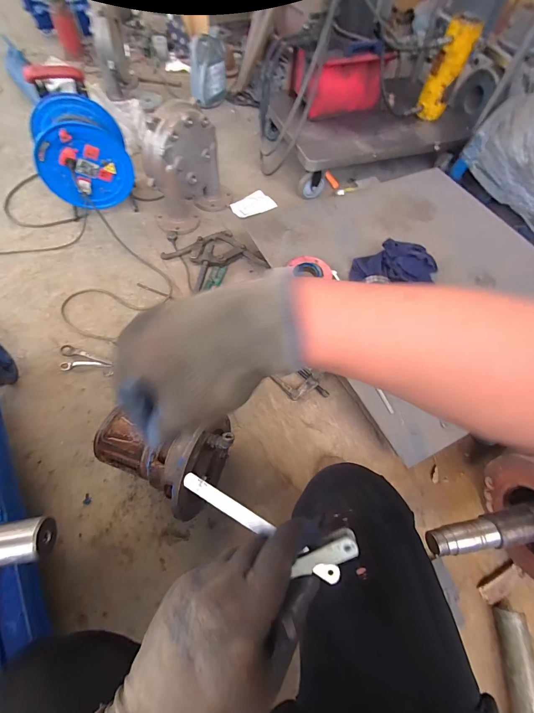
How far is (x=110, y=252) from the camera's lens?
1149 mm

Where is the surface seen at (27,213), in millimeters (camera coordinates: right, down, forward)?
(-957, -569, 1236)

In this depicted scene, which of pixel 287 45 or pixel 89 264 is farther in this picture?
pixel 287 45

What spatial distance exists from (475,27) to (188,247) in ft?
4.420

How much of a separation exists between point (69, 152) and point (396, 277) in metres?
1.140

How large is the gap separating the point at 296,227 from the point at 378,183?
0.464 m

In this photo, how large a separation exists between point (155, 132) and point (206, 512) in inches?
45.89

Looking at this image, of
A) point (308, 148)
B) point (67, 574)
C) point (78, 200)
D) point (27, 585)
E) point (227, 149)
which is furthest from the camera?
point (227, 149)

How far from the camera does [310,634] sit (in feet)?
1.211

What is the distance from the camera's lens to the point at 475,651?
0.689m

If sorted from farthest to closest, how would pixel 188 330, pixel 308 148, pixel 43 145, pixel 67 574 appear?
1. pixel 308 148
2. pixel 43 145
3. pixel 67 574
4. pixel 188 330

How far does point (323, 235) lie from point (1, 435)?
110.6 cm

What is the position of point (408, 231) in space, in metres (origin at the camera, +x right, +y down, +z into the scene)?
(0.535, -0.475, 1.171)

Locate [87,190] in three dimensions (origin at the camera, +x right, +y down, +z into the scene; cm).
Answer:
(-64.1, -59.2, 110.3)

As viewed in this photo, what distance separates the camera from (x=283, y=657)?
0.209 m

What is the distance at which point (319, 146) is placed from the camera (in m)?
1.247

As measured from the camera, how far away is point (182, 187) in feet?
3.795

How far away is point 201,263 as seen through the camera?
1138 mm

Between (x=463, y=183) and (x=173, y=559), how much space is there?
1.791 metres

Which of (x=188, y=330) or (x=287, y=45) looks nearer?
(x=188, y=330)

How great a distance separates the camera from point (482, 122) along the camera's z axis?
1.307 m

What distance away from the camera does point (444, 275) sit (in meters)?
1.115

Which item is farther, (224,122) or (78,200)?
(224,122)
